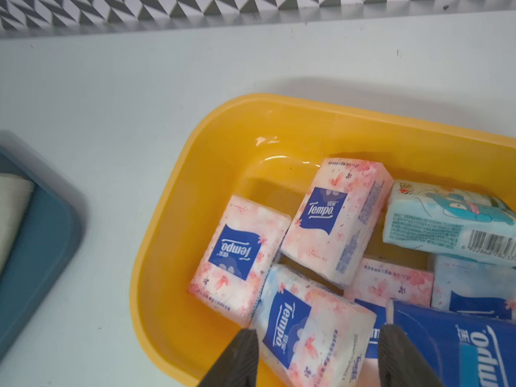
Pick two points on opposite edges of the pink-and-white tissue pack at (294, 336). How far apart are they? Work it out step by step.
Actual size ≈ 7.0 cm
Endpoints: (252, 318), (362, 365)
Apparent size = √((362 − 252)² + (365 − 318)²) = 120 px
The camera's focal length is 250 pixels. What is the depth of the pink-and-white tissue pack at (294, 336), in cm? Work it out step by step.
Distance from the camera = focal length × actual size ÷ apparent size = 250 × 7.0 ÷ 120 = 14.6 cm
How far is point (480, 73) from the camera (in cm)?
23.4
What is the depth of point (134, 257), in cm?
23.5
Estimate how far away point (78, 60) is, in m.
0.338
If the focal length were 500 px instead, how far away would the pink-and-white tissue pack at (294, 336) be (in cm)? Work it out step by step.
Distance from the camera = focal length × actual size ÷ apparent size = 500 × 7.0 ÷ 120 = 29.2 cm
